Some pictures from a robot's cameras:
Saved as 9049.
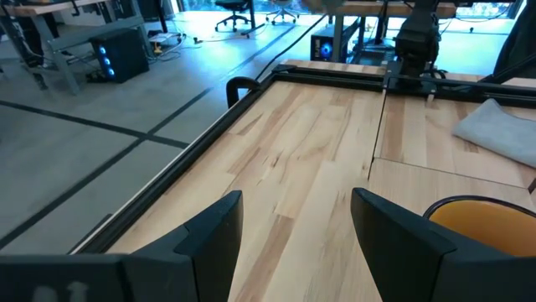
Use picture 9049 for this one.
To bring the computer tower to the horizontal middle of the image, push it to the right.
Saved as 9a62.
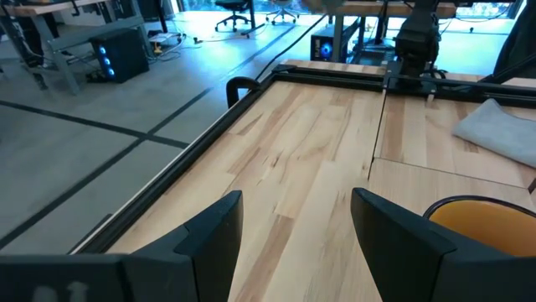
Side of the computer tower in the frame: left.
